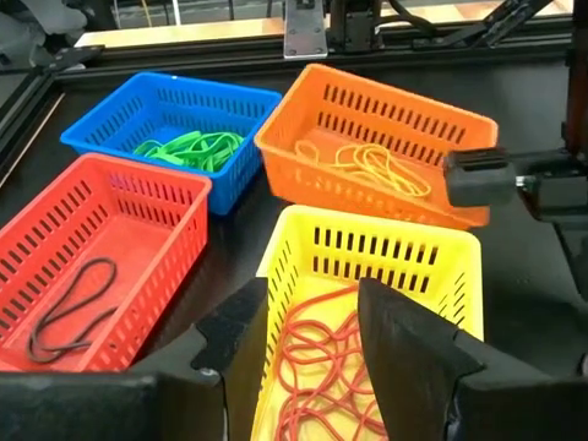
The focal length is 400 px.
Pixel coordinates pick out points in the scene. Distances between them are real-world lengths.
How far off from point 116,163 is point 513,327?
11.39 inches

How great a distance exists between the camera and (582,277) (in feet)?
0.773

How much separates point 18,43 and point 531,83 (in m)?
3.168

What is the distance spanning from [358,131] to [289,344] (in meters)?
0.191

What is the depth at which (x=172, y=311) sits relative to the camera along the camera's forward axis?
0.874ft

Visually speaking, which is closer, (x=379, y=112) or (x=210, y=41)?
(x=379, y=112)

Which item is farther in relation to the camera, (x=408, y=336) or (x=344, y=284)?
(x=344, y=284)

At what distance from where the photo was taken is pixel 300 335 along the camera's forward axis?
0.243 metres

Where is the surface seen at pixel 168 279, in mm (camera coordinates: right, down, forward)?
(-80, 38, 249)

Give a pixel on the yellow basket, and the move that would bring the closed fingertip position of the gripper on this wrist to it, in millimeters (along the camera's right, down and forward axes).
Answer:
(385, 255), offset (50, 2, 138)

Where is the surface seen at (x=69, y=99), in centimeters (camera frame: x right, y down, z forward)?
(-26.9, -14.4, 46.3)

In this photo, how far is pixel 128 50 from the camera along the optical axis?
510 millimetres

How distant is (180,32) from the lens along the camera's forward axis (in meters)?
0.569

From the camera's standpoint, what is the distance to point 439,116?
0.999ft

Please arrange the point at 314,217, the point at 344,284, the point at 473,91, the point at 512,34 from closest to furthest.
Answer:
the point at 314,217 → the point at 344,284 → the point at 473,91 → the point at 512,34

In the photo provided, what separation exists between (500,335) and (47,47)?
297.1 cm

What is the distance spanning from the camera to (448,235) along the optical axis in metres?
0.224

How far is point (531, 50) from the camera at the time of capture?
455 mm
